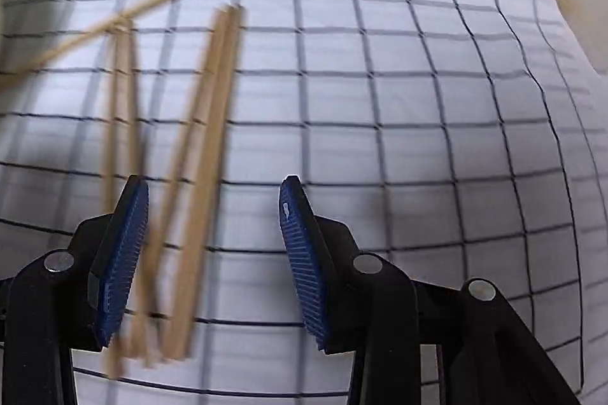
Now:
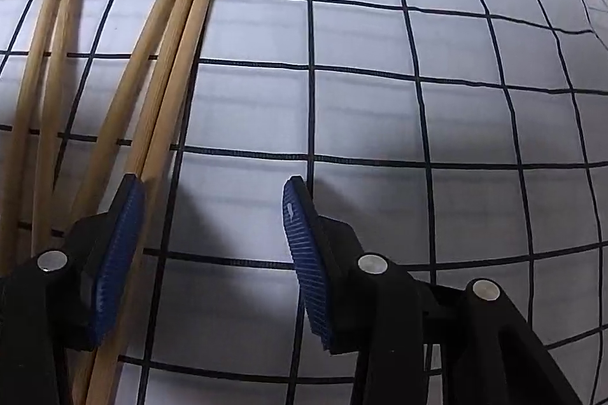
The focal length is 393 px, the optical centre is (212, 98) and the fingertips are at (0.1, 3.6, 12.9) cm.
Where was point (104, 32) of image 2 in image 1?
[157, 103]
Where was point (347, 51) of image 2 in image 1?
[330, 111]
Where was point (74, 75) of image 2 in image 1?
[138, 134]
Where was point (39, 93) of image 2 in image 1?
[117, 149]
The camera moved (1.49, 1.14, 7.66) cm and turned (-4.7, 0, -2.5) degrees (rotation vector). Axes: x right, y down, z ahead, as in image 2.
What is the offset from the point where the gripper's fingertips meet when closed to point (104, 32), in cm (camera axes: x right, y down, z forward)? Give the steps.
In image 1: (157, 103)
Lens distortion: too large to triangulate
Estimated depth ~ 17.3 cm
Right of the camera ~ -5.0 cm
Down from the camera ~ -3.0 cm
Offset = (right, down, depth) - fingertips = (-5.0, -3.0, 17.3) - (0.1, 3.6, 12.9) = (-5.1, -6.6, 4.4) cm
Is that point where the fingertips would close? no
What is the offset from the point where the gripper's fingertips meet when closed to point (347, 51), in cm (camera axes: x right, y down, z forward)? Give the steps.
In image 1: (330, 111)
Lens distortion: small
Without the rotation = (330, 111) rotated by (4.7, 0, 2.5) degrees = (330, 84)
Parallax in y = 84 - 51 = 33 px
Pixels from centre = 84 - 98 = -14 px
Depth = (focal length * move down - pixels from centre * move ahead) / parallax = (393 * 1.14 - (-14) * 7.66) / 33 = (448.02 - (-107.24)) / 33 = 555.26 / 33 = 16.8 cm
Right of the camera ~ 6.1 cm
Down from the camera ~ -2.1 cm
Offset = (right, down, depth) - fingertips = (6.1, -2.1, 16.8) - (0.1, 3.6, 12.9) = (6.0, -5.7, 3.9) cm
Is that point where the fingertips would close? no
